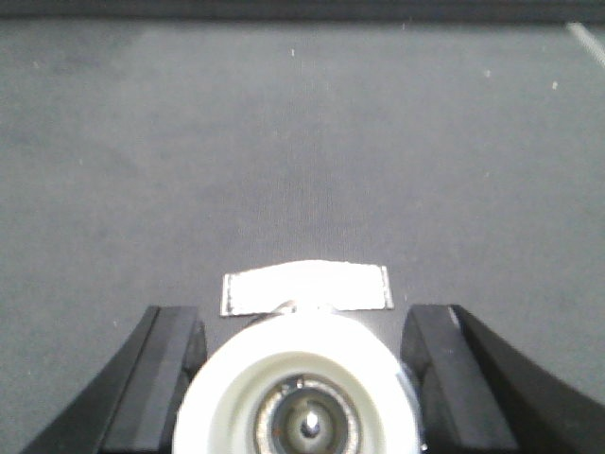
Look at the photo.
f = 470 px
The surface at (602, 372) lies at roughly 35.3 cm from the camera.
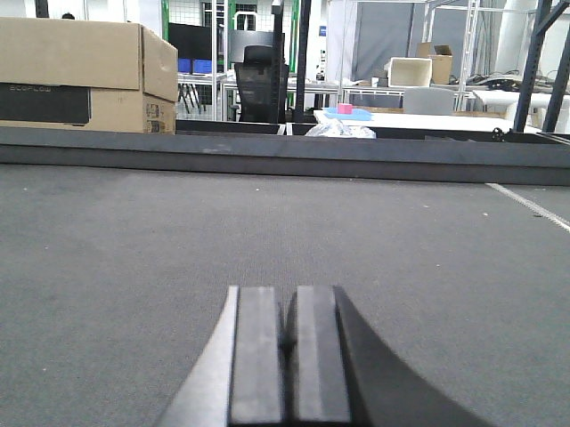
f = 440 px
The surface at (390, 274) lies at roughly 51.4 cm from the camera.
